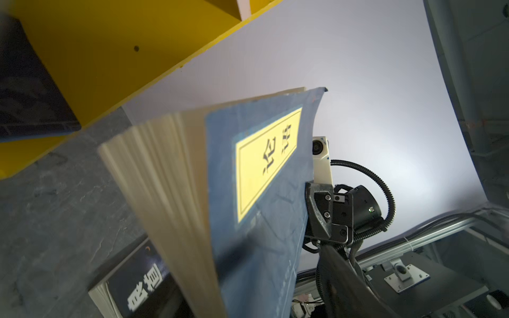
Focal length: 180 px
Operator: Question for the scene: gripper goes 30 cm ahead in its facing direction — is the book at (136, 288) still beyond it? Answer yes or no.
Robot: No.
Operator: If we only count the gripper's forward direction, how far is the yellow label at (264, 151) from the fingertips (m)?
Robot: 0.016 m.
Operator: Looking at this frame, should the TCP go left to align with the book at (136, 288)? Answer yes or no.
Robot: Yes.
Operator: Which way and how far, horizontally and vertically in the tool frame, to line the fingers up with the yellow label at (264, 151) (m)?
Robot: Right: 0.004 m; up: 0.051 m.
